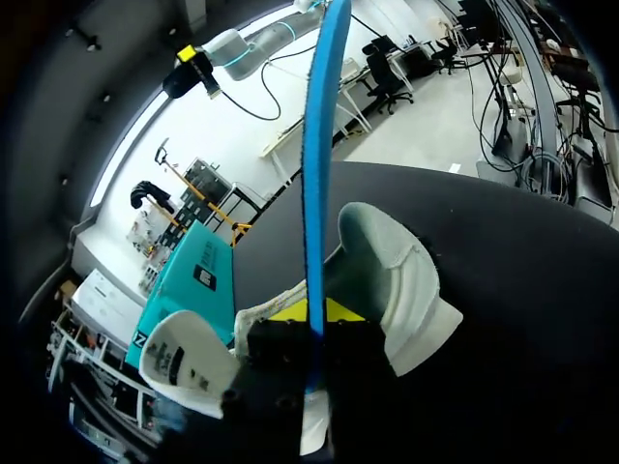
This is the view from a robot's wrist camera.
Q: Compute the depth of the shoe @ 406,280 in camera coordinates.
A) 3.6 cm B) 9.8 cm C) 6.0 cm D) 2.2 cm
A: B
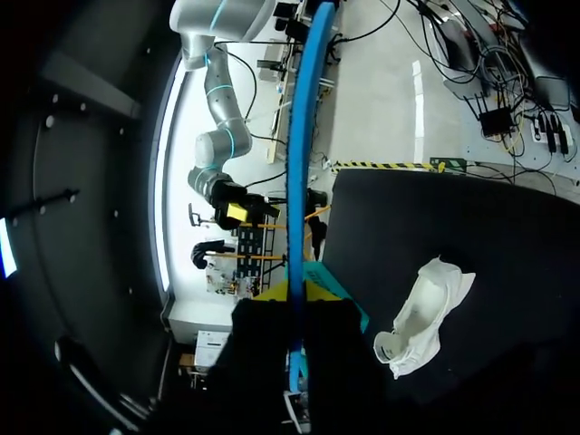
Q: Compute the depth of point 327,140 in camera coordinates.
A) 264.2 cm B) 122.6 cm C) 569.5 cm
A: A
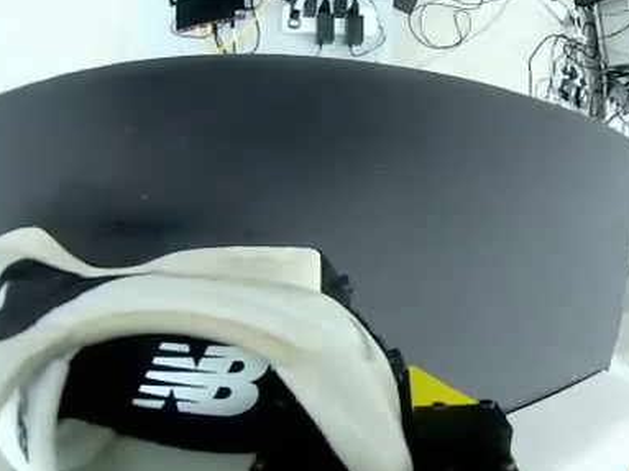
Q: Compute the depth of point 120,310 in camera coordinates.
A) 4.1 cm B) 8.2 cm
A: B
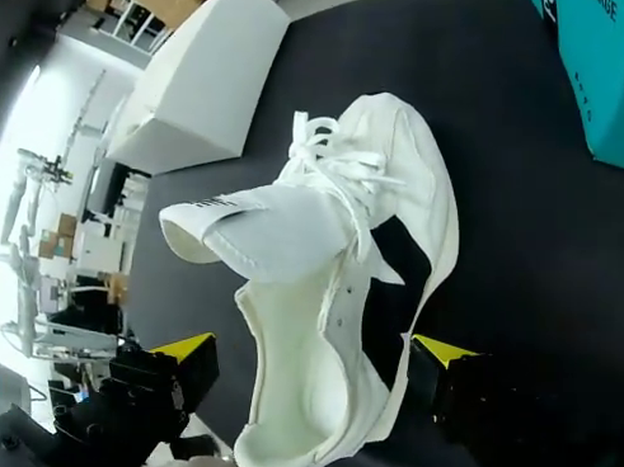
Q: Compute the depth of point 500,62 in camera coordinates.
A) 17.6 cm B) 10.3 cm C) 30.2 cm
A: A
